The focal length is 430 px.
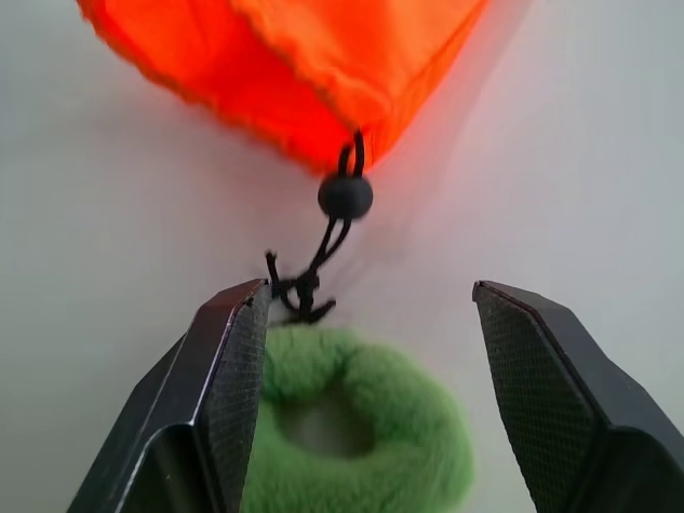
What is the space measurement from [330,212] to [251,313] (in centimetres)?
5.7

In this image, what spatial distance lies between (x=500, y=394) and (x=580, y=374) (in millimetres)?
26

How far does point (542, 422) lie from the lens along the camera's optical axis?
0.071 meters

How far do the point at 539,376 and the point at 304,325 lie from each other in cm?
7.3

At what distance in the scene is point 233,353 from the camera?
7.2cm

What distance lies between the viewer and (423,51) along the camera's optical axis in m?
0.152

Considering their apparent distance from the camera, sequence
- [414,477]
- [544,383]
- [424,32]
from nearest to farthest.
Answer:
[544,383]
[414,477]
[424,32]

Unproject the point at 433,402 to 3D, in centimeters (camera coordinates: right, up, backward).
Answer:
(2.4, -3.8, -11.1)

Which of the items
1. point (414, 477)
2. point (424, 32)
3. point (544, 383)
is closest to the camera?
point (544, 383)

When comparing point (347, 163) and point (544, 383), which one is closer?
point (544, 383)

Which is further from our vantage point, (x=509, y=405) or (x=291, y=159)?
(x=291, y=159)

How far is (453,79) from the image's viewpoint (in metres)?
0.184

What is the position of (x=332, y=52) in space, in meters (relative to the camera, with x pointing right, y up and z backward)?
(-0.003, 0.061, -0.127)

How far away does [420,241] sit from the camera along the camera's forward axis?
146 millimetres

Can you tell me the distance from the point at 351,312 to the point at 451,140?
0.275 feet

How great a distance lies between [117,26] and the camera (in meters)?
0.139

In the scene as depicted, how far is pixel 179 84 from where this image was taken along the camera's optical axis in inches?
5.84

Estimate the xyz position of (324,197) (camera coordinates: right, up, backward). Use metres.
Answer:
(-0.005, 0.018, -0.132)

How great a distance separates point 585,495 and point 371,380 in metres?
0.061

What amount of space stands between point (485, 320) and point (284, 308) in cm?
6.2

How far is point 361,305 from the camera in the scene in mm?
132

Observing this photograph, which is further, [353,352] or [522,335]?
[353,352]

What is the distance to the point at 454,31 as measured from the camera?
0.173 metres
